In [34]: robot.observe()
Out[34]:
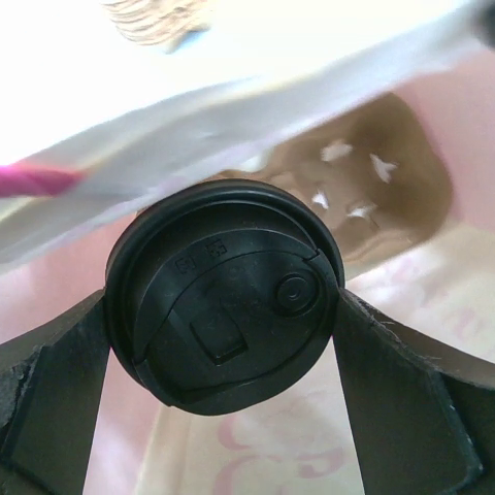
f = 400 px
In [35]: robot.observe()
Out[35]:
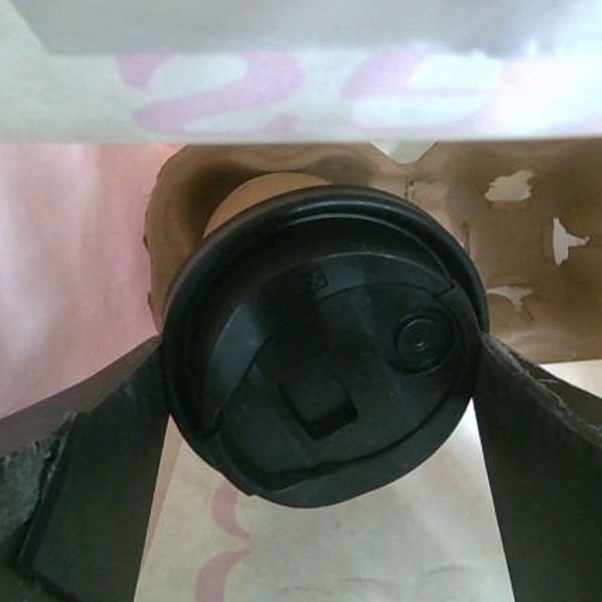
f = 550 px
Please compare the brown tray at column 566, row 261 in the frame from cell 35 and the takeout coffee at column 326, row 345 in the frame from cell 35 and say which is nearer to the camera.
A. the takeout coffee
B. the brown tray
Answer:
A
